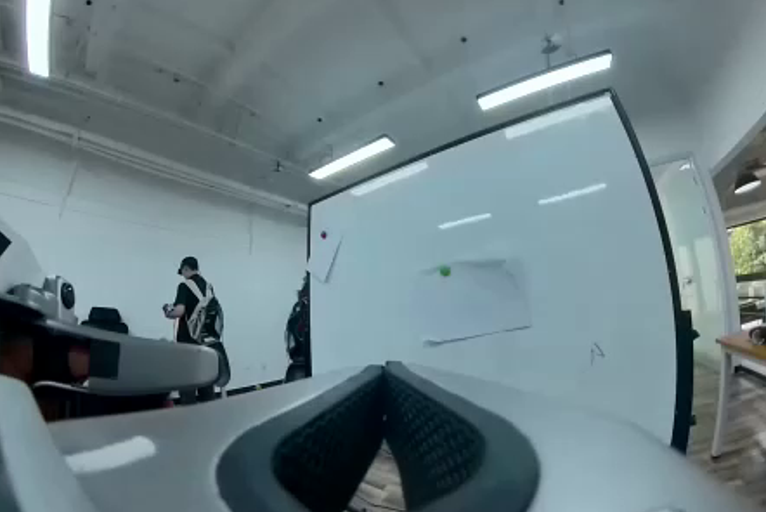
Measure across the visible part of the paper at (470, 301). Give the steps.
Real size: about 20.1 cm
Opposite edges: (463, 261), (476, 335)
Size in the image = sqrt((476 - 463)^2 + (335 - 261)^2) = 75 px
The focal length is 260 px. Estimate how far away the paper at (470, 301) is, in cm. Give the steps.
Distance = focal length * real size / size in the image = 260 * 20.1 / 75 = 69.7 cm
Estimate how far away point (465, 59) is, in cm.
254.6
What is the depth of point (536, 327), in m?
0.559
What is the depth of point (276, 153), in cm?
388.7
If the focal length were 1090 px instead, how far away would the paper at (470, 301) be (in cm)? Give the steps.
Distance = focal length * real size / size in the image = 1090 * 20.1 / 75 = 292.1 cm
